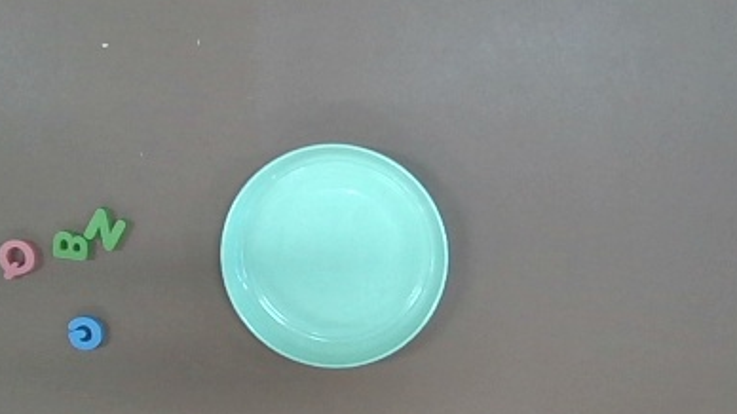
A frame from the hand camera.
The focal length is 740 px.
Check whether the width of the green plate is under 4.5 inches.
no
